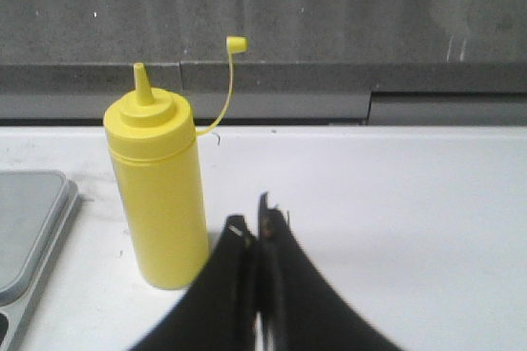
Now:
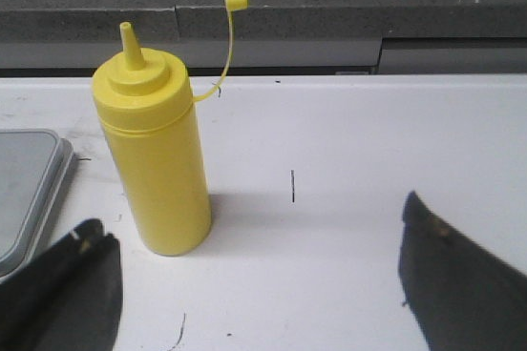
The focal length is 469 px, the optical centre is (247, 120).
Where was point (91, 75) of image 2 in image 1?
[98, 123]
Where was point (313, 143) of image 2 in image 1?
[307, 188]
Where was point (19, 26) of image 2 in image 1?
[34, 78]
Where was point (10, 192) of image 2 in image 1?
[16, 227]
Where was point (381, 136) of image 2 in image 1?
[372, 183]
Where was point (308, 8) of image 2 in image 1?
[302, 64]
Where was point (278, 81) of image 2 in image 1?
[274, 131]
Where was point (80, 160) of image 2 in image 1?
[84, 201]
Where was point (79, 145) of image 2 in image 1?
[84, 187]
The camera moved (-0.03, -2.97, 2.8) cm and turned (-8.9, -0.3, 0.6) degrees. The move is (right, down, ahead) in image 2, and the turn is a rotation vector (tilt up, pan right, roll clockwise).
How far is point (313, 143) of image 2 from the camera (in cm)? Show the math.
Match in image 1: (307, 188)
Lens distortion: small
With the camera's turn undone = (307, 188) rotated by (8.9, 0.3, -0.6) degrees = (309, 114)
Disparity in y = 114 - 143 = -29 px
Pixels from centre = 114 - 120 = -6 px
Depth = (focal length × move down - pixels from centre × move ahead) / disparity = (469 × (-2.97) - (-6) × 2.8) / (-29) = (-1392.93 - (-16.8)) / (-29) = -1376.13 / (-29) = 47.5 cm
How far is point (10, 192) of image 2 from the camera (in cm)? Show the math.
Match in image 1: (16, 227)
Lens distortion: small
With the camera's turn undone = (16, 227) rotated by (8.9, 0.3, -0.6) degrees = (25, 155)
Disparity in y = 155 - 192 = -37 px
Pixels from centre = 155 - 120 = 35 px
Depth = (focal length × move down - pixels from centre × move ahead) / disparity = (469 × (-2.97) - 35 × 2.8) / (-37) = (-1392.93 - 98) / (-37) = -1490.93 / (-37) = 40.3 cm
